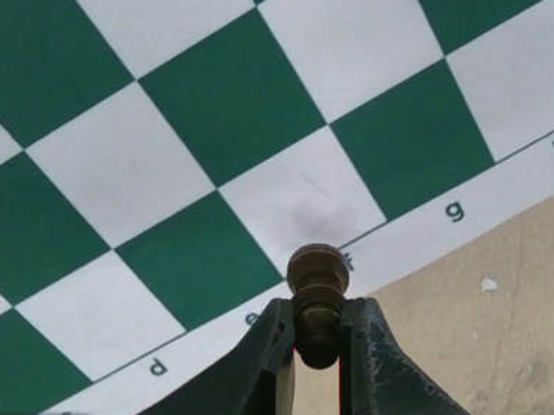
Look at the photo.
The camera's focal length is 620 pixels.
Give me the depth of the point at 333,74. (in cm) That's 16.7 cm.
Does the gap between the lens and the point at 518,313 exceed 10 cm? yes
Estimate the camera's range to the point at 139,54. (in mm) Roughly 165 mm from the viewpoint.
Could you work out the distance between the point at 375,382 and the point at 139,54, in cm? Just about 10.9 cm.
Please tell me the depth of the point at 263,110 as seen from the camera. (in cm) Roughly 17.2 cm.
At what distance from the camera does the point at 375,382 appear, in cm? Looks like 9.4 cm.
